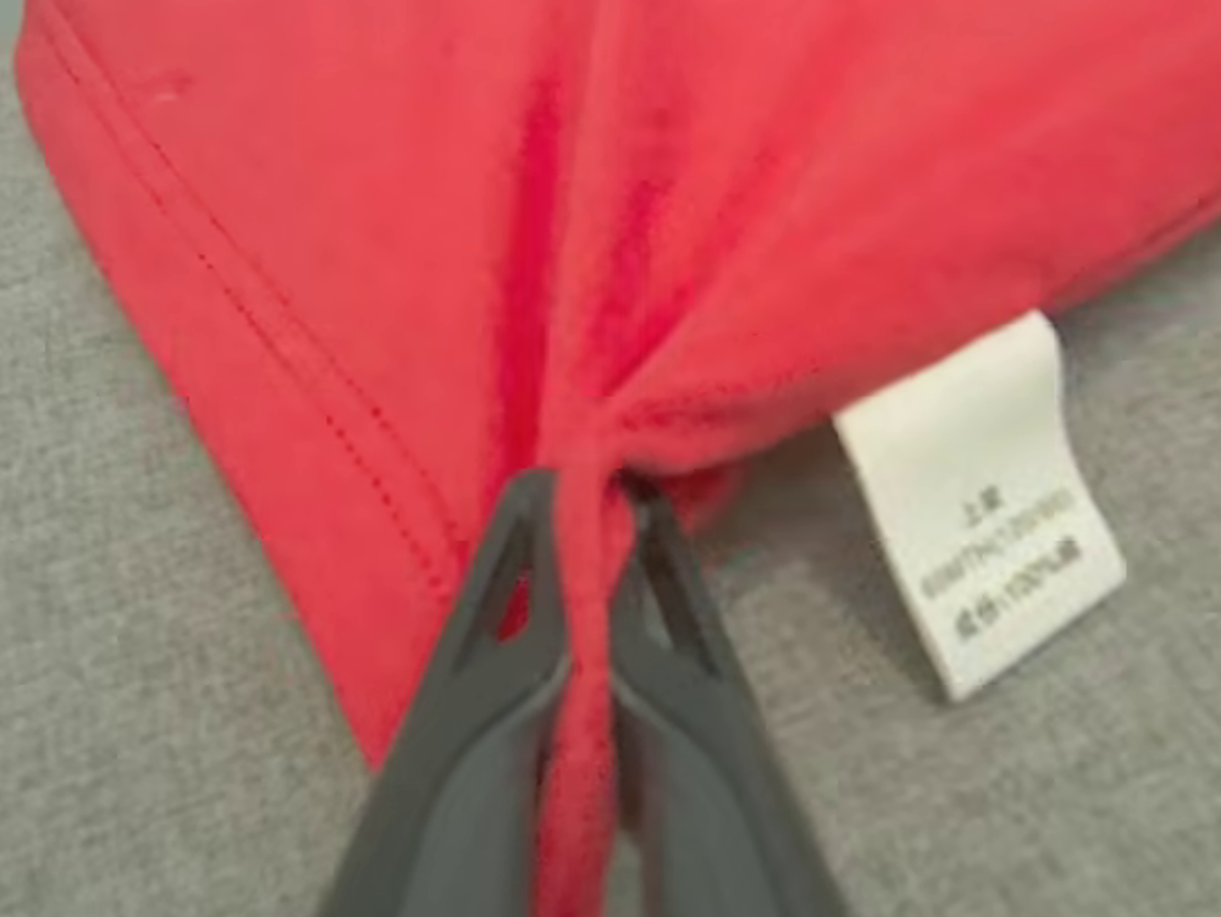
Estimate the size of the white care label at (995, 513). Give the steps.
Real size: about 2.9 cm
Endpoints: (939, 366), (1044, 642)
Size in the image = sqrt((1044 - 939)^2 + (642 - 366)^2) = 295 px
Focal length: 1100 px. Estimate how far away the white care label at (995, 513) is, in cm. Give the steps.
Depth = focal length * real size / size in the image = 1100 * 2.9 / 295 = 10.8 cm
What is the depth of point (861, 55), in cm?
16.2
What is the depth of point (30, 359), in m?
0.146
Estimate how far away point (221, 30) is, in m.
0.188
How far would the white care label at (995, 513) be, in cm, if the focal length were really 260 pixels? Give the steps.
Depth = focal length * real size / size in the image = 260 * 2.9 / 295 = 2.6 cm
